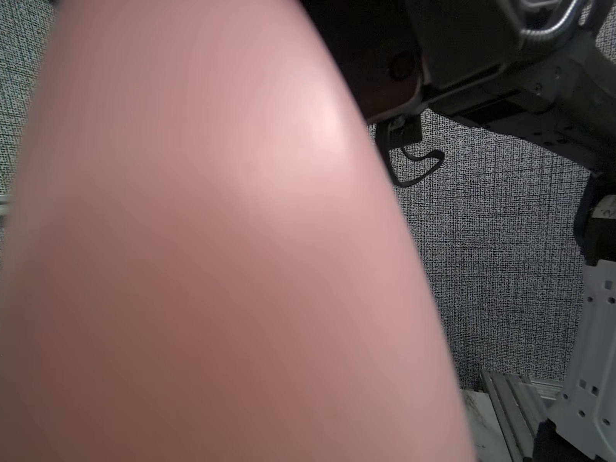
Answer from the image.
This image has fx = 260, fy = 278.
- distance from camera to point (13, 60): 0.401 meters
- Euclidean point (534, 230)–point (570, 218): 0.058 meters
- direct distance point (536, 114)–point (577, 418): 0.306 meters
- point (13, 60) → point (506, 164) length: 0.899 meters
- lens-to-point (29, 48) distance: 0.420 meters
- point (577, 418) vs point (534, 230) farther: point (534, 230)
